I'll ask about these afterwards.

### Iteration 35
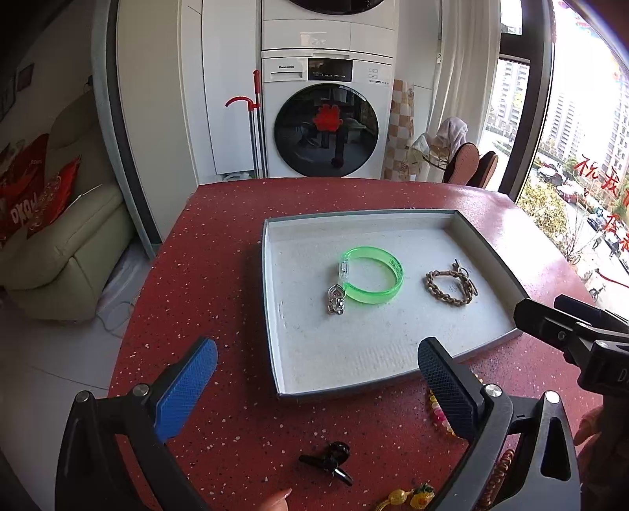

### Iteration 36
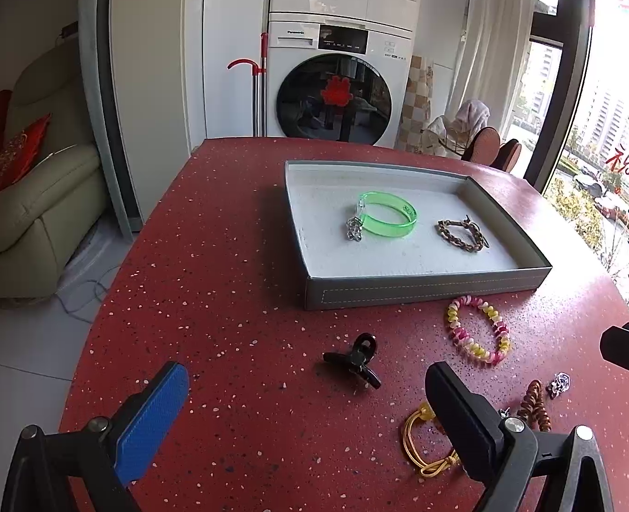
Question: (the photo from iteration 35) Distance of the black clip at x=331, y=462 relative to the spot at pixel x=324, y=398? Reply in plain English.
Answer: 51 mm

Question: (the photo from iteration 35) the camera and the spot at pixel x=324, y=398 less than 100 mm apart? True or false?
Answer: False.


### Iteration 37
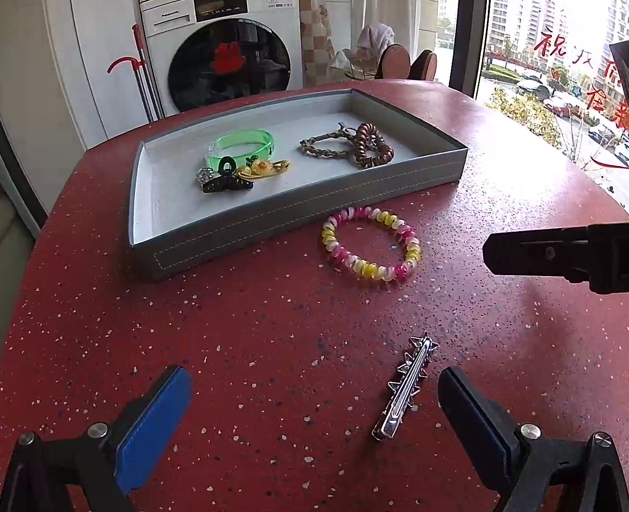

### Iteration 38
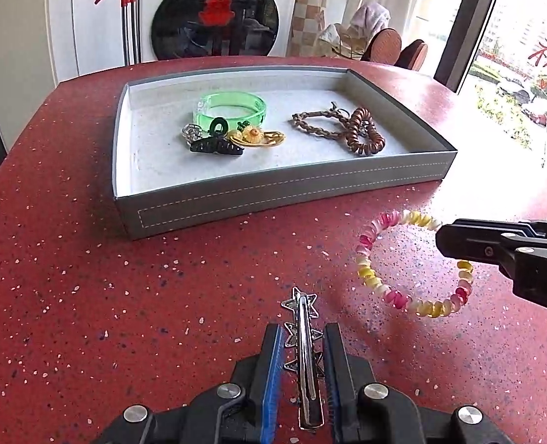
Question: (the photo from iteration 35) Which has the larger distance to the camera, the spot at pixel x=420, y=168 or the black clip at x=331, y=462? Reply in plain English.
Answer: It would be the spot at pixel x=420, y=168.

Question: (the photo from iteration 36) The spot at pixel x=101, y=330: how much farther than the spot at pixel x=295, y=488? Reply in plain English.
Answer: 62 mm, approximately.

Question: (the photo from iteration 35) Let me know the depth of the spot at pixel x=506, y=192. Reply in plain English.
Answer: The depth is 815 mm.

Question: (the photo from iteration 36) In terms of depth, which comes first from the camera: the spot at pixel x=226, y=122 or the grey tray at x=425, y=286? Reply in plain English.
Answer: The grey tray at x=425, y=286 is nearer the lens.

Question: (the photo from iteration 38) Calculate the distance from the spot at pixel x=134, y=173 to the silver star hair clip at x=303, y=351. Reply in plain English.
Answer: Just about 196 mm.

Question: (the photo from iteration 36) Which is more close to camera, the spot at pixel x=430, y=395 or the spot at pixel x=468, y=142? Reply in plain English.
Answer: Looks like the spot at pixel x=430, y=395.

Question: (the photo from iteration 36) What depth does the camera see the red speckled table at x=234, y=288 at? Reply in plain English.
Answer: Roughly 234 mm.

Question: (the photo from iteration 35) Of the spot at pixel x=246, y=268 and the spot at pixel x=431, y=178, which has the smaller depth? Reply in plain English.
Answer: It's the spot at pixel x=246, y=268.

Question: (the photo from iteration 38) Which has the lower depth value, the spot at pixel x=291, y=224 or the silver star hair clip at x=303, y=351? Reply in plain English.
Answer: the silver star hair clip at x=303, y=351

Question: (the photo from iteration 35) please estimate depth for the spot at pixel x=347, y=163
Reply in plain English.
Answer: Looks like 1127 mm.

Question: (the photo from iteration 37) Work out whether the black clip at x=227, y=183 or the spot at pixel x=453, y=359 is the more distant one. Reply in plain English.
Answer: The black clip at x=227, y=183 is further away.

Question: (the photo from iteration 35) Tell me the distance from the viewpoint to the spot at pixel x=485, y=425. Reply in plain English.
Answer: The camera is 47 mm from the spot at pixel x=485, y=425.

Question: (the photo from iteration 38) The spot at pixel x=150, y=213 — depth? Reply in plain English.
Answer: About 174 mm from the camera.

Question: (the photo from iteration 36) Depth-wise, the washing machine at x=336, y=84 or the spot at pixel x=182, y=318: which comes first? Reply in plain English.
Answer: The spot at pixel x=182, y=318 is nearer.

